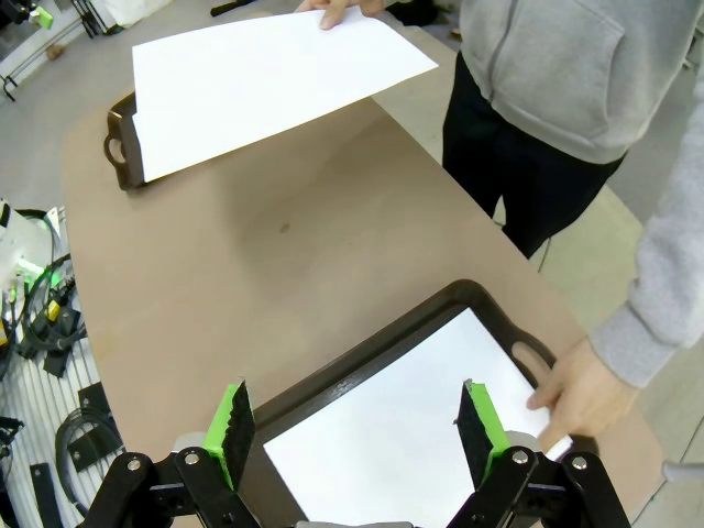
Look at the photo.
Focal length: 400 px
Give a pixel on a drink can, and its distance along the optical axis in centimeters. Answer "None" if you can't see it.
None
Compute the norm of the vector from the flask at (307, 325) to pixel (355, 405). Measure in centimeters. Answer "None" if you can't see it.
None
Tell me how far into the scene pixel (590, 343) sits, measured from the camera. Measure in centimeters.
roughly 34.1 centimeters
Locate any held sheet with one point. Answer "None" if you can't see it.
(254, 77)
camera to pixel (369, 14) distance pls
Measure in centimeters.
roughly 43.7 centimeters
